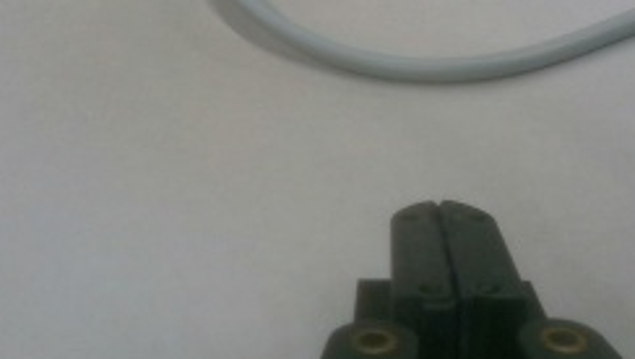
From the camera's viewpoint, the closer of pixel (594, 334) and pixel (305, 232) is pixel (594, 334).
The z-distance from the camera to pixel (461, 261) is 8.7 centimetres.
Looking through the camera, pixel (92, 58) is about 21.2 centimetres away.
